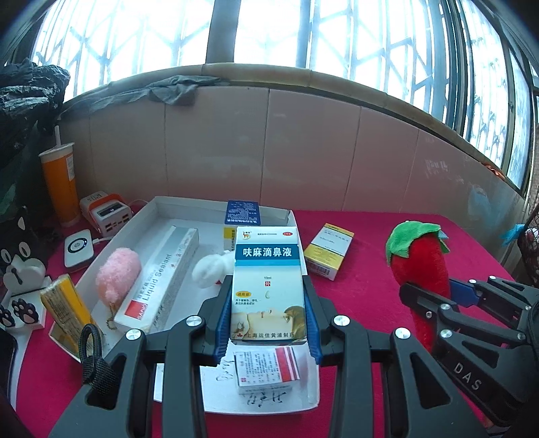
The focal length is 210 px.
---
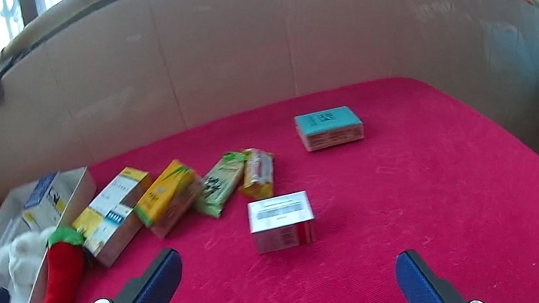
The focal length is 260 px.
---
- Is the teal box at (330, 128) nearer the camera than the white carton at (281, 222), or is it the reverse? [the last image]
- The white carton.
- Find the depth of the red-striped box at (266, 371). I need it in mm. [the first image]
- Around 131 mm.
